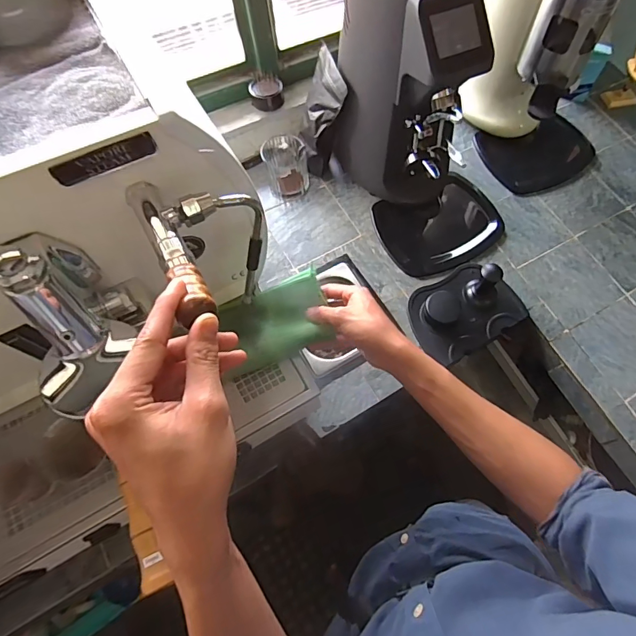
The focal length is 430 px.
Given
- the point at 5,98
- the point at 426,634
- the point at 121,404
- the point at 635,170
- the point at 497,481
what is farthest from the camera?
the point at 635,170

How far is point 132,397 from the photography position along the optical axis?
10.47 inches

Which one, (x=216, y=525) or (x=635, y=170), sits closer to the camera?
(x=216, y=525)

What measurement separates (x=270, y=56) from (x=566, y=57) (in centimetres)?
53.1

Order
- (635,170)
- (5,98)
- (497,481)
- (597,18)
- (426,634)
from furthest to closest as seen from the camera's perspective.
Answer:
(635,170) → (597,18) → (497,481) → (5,98) → (426,634)

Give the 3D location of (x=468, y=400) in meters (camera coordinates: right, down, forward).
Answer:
(0.174, 0.094, 0.472)

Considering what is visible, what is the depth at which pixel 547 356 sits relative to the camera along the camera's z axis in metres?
0.735

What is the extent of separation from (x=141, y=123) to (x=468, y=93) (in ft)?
2.449

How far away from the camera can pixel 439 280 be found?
762 millimetres

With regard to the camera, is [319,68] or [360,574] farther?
[319,68]

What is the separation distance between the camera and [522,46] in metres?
0.734

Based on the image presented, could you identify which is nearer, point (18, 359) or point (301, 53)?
point (18, 359)

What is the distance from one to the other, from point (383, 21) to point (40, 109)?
17.25 inches

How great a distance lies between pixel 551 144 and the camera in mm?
929

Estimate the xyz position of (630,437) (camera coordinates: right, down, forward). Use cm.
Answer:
(51.1, 19.6, 64.1)

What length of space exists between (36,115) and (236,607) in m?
0.421

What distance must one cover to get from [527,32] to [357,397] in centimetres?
71.3

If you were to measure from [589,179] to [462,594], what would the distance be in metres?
0.830

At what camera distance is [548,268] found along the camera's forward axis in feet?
2.505

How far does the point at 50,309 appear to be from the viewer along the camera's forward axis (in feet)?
1.317

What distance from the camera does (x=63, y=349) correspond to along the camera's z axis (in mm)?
420

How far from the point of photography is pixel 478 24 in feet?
1.765

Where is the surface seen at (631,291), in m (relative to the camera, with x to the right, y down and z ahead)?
(0.594, -0.051, 0.737)
